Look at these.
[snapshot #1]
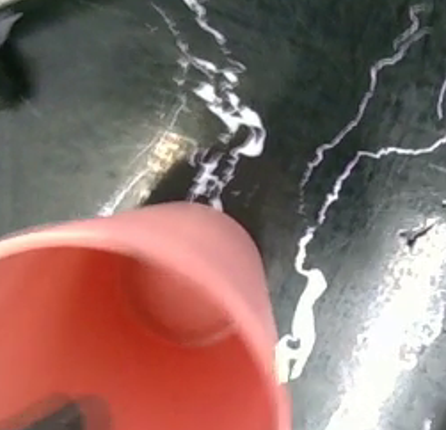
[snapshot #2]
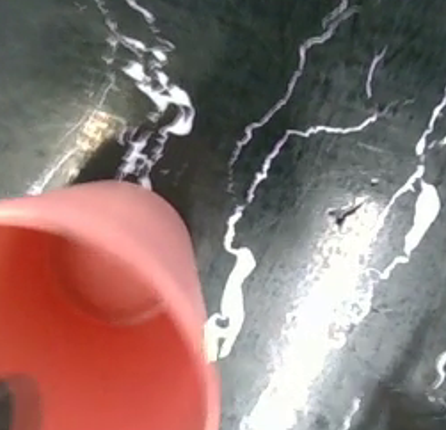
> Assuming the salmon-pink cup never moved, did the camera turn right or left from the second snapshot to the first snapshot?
Left
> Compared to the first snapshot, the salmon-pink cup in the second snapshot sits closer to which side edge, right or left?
Left
